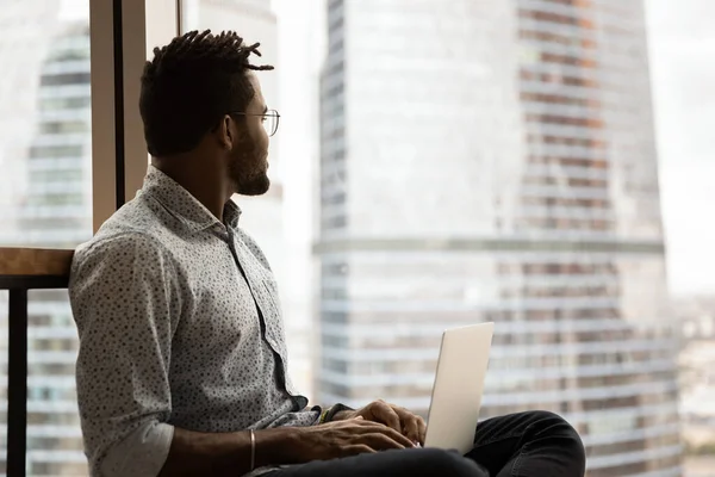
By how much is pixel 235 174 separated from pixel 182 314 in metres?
0.36

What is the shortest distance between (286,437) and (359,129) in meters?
1.32

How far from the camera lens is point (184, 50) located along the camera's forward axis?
1511mm

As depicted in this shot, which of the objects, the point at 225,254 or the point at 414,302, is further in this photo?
the point at 414,302

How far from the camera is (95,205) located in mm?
1883

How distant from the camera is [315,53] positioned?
8.22 feet

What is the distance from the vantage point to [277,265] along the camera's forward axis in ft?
8.07

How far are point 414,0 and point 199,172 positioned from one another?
1.19 metres

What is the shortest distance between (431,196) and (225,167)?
3.26ft

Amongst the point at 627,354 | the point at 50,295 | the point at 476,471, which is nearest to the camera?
the point at 476,471

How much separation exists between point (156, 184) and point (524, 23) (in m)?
1.43

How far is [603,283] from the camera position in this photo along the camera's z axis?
2.38 metres

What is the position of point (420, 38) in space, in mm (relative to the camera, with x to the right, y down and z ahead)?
(192, -611, 2451)

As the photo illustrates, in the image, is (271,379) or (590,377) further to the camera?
(590,377)

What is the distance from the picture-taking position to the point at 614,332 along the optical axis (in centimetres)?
237

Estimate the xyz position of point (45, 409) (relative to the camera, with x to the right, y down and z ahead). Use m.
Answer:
(-0.70, 0.38, 1.80)

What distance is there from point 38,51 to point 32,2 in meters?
0.12

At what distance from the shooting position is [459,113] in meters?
2.44

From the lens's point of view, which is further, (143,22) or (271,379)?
(143,22)

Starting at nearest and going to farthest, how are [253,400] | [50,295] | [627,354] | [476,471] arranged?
[476,471] < [253,400] < [50,295] < [627,354]

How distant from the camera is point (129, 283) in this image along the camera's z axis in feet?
4.05

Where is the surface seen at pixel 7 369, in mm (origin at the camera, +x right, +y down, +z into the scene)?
(-615, 229, 1408)

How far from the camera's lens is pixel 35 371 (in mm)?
1760
